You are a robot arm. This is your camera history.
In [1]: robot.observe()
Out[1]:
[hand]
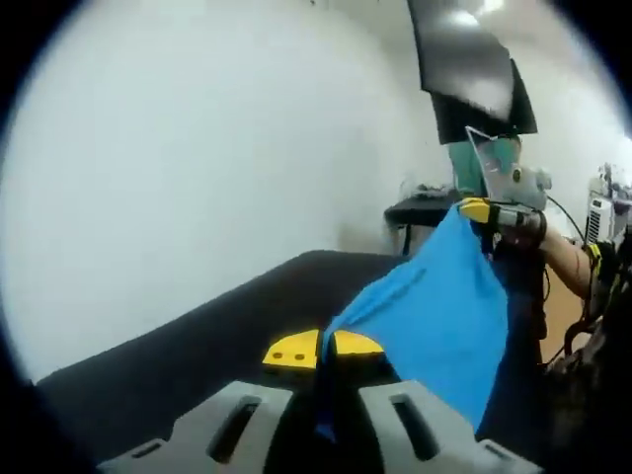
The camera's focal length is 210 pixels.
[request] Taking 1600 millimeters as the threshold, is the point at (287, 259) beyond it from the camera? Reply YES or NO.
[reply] NO
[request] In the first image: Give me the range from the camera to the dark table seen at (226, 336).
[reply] 339 millimeters
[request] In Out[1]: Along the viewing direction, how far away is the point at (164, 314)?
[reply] 395 millimeters
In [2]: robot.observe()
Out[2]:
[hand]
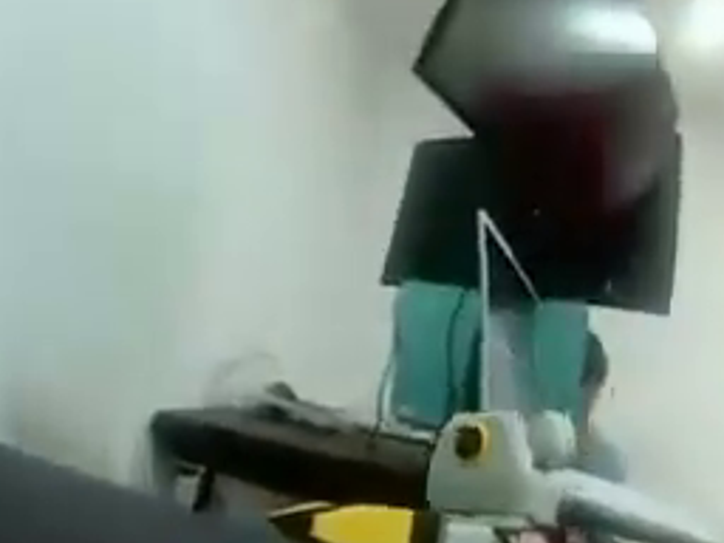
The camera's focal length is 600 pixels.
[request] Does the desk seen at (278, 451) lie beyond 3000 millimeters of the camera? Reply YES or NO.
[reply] NO
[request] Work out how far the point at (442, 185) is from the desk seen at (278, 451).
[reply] 655 millimeters
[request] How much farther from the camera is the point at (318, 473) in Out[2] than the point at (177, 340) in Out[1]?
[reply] 837 millimeters
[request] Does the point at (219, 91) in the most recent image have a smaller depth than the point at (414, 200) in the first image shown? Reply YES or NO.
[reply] YES
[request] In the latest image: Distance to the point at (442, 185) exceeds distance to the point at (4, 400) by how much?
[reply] 548 millimeters
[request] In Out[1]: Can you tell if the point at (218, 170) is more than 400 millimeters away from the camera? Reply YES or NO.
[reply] YES
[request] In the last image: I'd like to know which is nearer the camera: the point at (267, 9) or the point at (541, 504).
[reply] The point at (541, 504)
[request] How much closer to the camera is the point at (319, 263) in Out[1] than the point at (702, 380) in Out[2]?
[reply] 1469 millimeters
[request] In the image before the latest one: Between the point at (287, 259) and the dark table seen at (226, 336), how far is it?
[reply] 400 millimeters
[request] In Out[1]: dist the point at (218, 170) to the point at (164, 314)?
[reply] 411 millimeters
